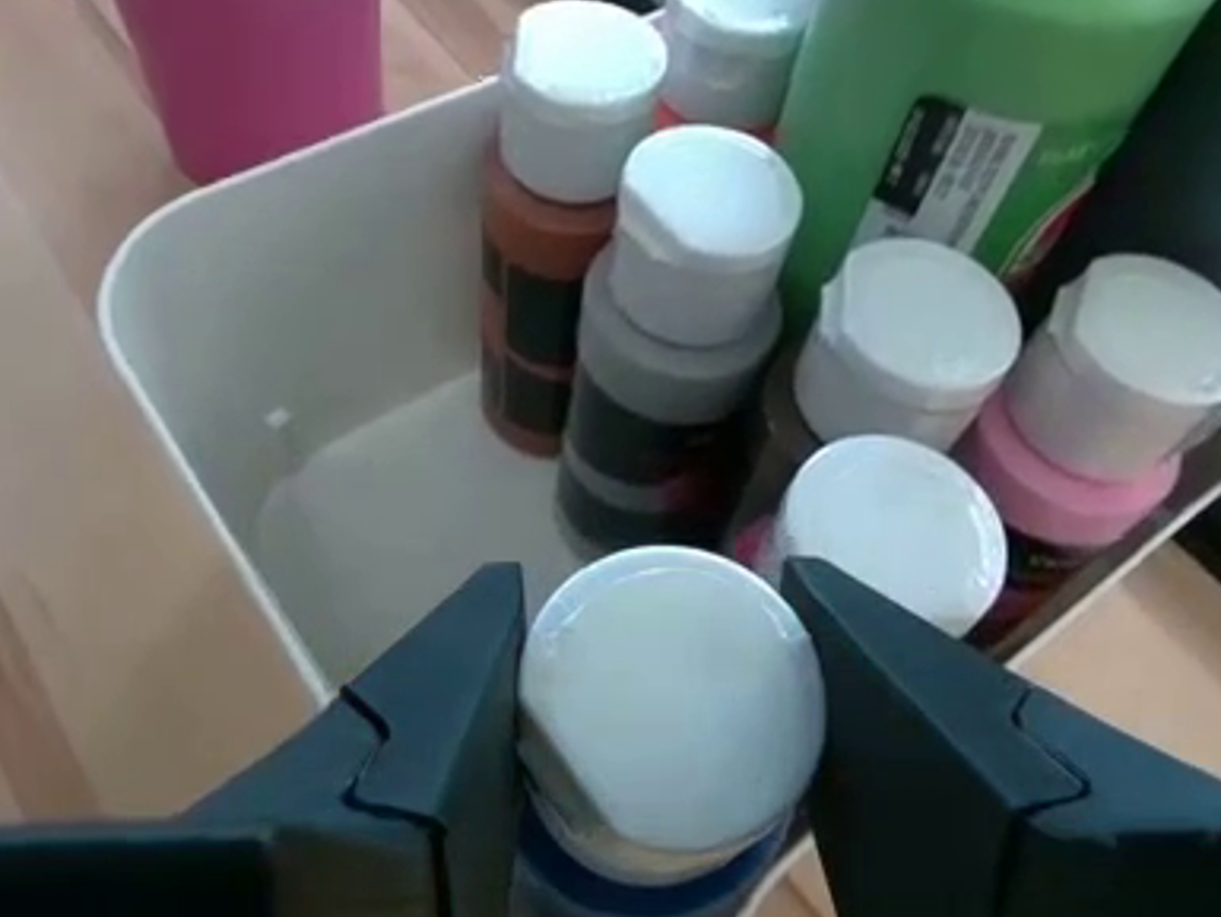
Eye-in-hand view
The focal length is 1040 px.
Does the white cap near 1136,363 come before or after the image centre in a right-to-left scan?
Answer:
Before
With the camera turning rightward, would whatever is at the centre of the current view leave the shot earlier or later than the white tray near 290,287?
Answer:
Later
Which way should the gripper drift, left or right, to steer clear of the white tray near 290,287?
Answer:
Right
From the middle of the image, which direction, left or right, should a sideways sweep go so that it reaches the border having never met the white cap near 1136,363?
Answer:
Left
